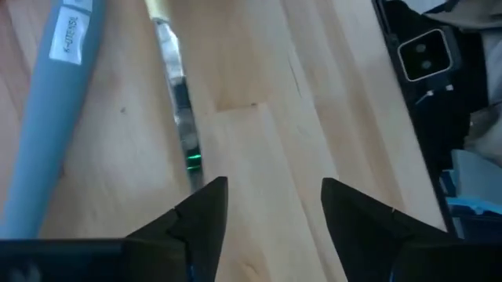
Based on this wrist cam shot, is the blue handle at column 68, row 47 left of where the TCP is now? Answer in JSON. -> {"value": true}
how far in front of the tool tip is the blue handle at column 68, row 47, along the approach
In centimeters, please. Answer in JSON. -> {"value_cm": 3.0}
